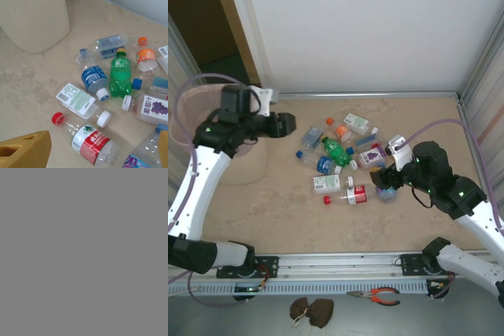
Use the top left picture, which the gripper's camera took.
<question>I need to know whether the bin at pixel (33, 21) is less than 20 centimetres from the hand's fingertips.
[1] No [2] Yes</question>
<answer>[1] No</answer>
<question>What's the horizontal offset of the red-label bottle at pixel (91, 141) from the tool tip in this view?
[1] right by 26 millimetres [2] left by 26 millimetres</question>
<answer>[2] left by 26 millimetres</answer>
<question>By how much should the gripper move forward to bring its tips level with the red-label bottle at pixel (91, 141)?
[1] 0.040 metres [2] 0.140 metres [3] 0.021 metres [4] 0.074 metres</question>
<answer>[2] 0.140 metres</answer>
